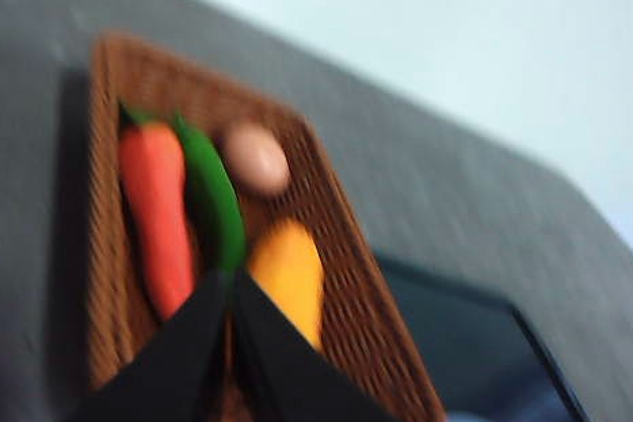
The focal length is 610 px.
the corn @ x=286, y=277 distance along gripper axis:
190 millimetres
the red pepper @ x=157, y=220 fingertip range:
231 millimetres
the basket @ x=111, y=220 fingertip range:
180 millimetres
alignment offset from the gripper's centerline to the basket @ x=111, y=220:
left 57 millimetres, then down 69 millimetres
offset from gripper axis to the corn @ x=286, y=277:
right 31 millimetres, then down 123 millimetres
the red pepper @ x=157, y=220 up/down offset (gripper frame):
down 96 millimetres
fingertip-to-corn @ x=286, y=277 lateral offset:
right 31 millimetres
